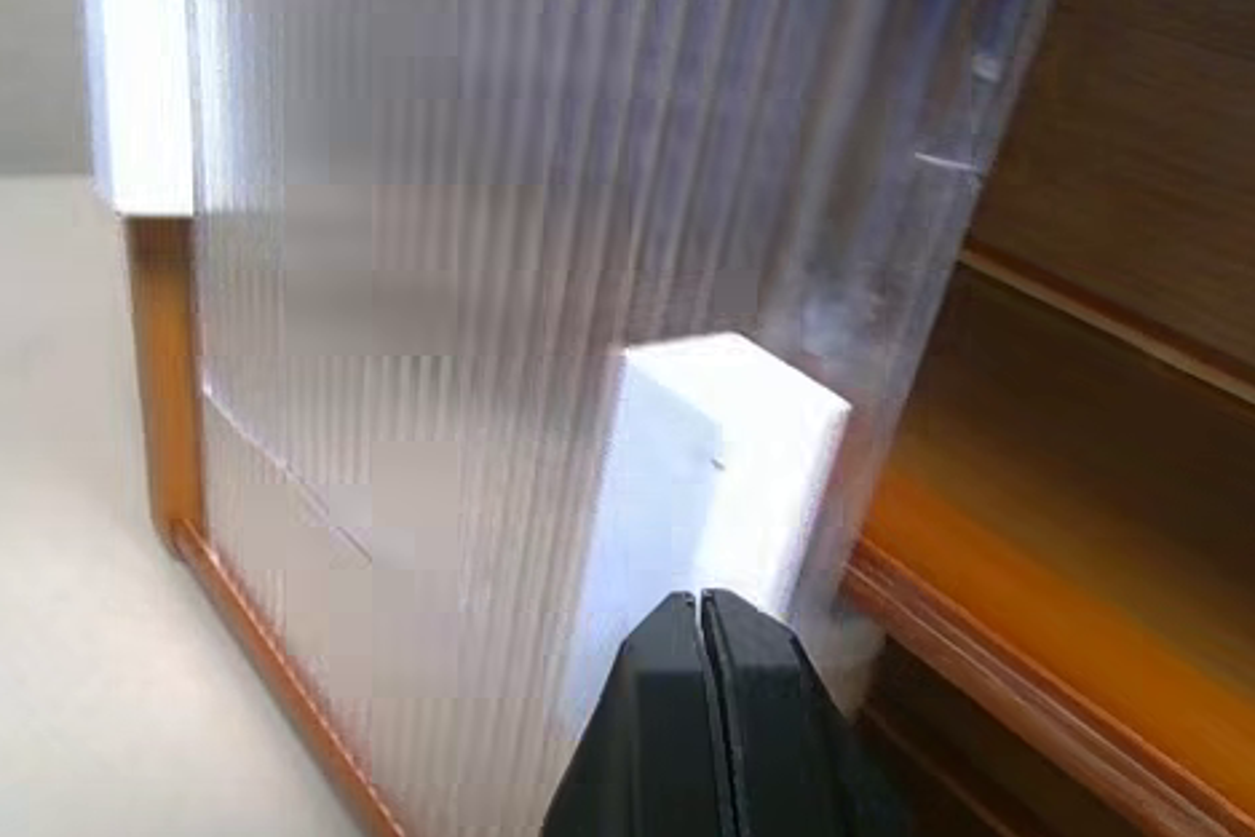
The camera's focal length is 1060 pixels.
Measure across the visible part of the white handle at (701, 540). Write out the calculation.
Actual size ~ 2.3 cm
Endpoints: (594, 522), (800, 557)
Size in pixels = sqrt((800 - 594)**2 + (557 - 522)**2) = 209 px
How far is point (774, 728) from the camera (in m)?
0.082
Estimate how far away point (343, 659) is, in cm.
27.4
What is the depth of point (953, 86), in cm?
10.1
